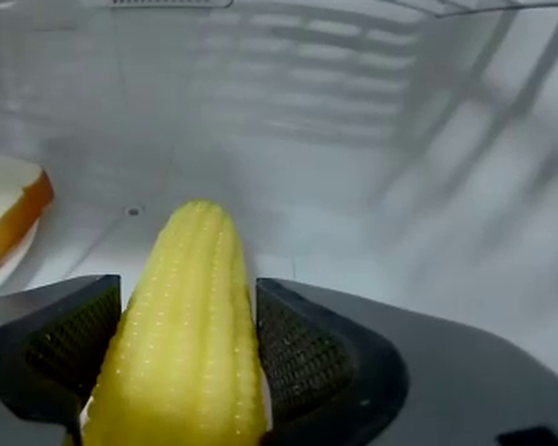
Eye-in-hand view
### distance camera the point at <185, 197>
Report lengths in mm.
178 millimetres

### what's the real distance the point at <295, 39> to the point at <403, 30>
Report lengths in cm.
6.4 centimetres

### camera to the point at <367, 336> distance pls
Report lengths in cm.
6.8 centimetres

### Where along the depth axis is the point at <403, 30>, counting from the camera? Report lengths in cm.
12.1 centimetres

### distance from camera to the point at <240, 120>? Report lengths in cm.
15.1 centimetres

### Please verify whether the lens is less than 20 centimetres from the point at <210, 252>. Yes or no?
yes

